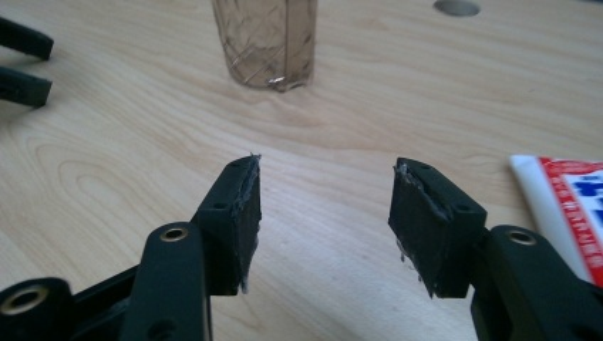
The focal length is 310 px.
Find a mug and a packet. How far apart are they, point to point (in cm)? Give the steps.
Mug: pixel (266, 43), depth ≈ 22.2 cm
Packet: pixel (568, 206), depth ≈ 14.5 cm
Offset across the image ≈ 18.6 cm
Depth offset = 22.2 - 14.5 = 7.7 cm
Total distance = sqrt(offset across the image^2 + depth offset^2) = sqrt(18.6^2 + 7.7^2) = 20.1 cm
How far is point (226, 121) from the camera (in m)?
0.227
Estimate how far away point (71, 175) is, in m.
0.197
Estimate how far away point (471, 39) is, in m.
0.299
